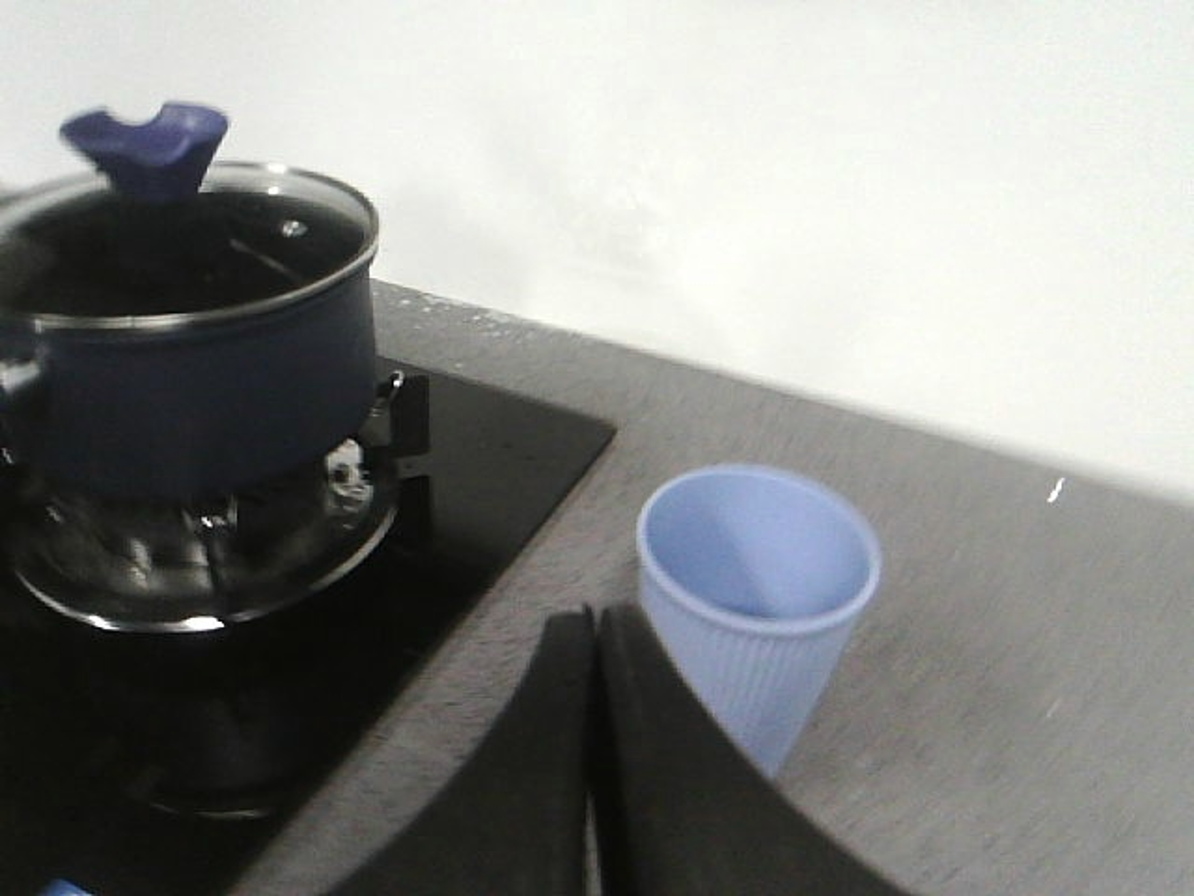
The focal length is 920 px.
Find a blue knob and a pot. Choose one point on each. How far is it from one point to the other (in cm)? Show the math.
Blue knob: at (144, 144), depth ≈ 34.8 cm
Pot: at (180, 372), depth ≈ 32.7 cm
Difference across the image ≈ 8.9 cm
Depth difference = 34.8 - 32.7 = 2.1 cm
Total distance = √(difference across the image² + depth difference²) = √(8.9² + 2.1²) = 9.1 cm
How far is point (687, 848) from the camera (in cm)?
6.6
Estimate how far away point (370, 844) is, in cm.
33.0
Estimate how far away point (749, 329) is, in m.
0.593
